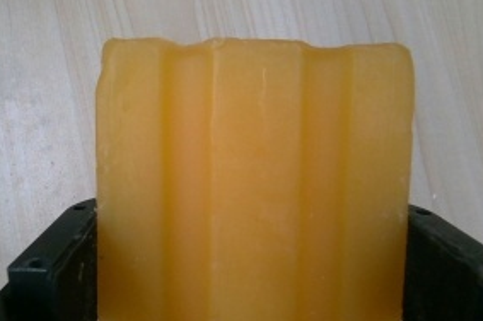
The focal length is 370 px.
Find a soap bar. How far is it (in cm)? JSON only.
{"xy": [255, 128], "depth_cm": 7.6}
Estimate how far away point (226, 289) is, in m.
0.078
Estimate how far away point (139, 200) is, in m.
0.079
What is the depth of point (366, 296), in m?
0.079
